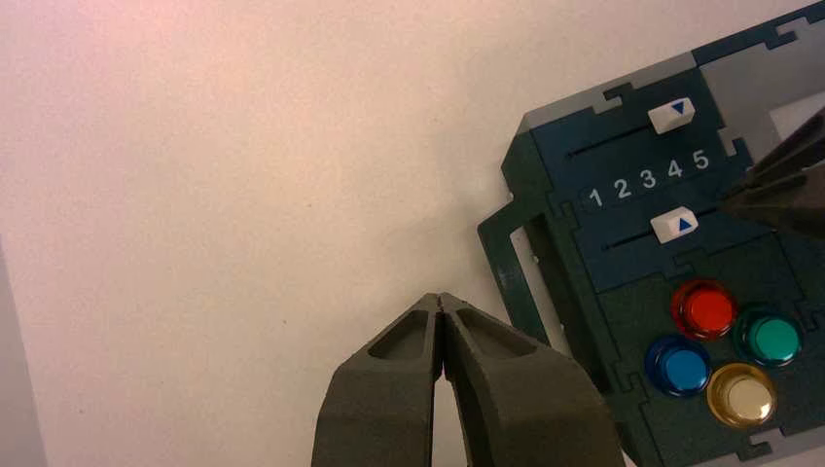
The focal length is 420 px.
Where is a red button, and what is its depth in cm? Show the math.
Location: (702, 305)
Edges: (681, 330), (723, 289)
Apparent span = √((723 − 681)² + (330 − 289)²) = 59 px
Actual span ≈ 2.9 cm
Depth = focal length × actual span ÷ apparent span = 420 × 2.9 ÷ 59 = 20.6 cm
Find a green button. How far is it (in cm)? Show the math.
Location: (774, 338)
Edges: (774, 317), (774, 360)
Apparent span = 360 − 317 = 43 px
Actual span ≈ 2.1 cm
Depth = focal length × actual span ÷ apparent span = 420 × 2.1 ÷ 43 = 20.5 cm
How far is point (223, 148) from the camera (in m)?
0.349
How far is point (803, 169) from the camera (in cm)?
17.2
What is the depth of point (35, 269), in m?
0.359
